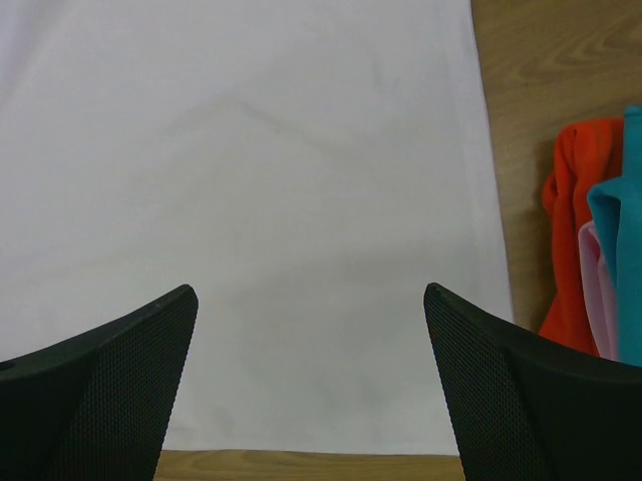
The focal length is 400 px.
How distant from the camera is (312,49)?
28.4 centimetres

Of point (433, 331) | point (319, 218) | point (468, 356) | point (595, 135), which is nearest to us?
point (468, 356)

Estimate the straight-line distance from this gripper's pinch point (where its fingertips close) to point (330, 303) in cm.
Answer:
13.9

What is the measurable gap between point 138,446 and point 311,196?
20.7 cm

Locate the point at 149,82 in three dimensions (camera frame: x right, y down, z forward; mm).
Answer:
(-139, -128, 312)

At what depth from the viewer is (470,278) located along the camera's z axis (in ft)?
0.868

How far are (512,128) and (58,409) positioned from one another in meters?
0.274

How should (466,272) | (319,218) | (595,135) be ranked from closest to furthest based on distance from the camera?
(595,135), (466,272), (319,218)

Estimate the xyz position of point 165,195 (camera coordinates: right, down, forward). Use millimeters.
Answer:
(-126, -37, 312)

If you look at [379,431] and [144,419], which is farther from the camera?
[379,431]

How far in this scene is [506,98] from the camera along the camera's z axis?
0.257m

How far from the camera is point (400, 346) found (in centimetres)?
27.6

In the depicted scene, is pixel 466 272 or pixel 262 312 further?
pixel 262 312

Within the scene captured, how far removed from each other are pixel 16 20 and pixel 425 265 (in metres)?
0.401

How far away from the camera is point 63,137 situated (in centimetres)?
33.1

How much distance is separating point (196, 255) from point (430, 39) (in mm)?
231

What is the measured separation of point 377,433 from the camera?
281mm

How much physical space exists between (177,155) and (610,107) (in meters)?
0.303

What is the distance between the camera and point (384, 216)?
27.6cm

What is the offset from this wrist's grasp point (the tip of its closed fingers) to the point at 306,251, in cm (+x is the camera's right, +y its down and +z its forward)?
(-0.7, -1.4, 13.9)

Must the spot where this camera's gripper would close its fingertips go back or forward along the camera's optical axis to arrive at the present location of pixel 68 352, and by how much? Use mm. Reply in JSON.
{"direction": "back", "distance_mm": 63}

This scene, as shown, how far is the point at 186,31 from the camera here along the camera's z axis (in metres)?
0.305

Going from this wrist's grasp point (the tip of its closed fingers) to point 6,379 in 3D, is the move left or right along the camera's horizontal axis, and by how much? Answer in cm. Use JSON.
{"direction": "left", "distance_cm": 4.7}

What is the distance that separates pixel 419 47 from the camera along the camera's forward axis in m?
0.268

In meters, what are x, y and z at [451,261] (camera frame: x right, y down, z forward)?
(0.087, 0.013, 0.267)

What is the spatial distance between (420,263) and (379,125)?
0.100m

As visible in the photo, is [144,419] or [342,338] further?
[342,338]
